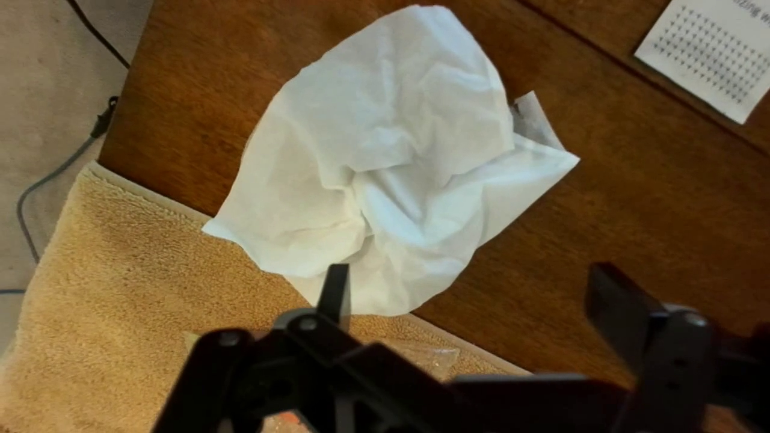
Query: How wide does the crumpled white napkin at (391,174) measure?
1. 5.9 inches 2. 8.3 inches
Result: 1
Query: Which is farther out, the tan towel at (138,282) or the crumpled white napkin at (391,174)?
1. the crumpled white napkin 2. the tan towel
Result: 2
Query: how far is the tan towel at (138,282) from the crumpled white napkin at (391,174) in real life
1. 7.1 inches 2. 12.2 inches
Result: 1
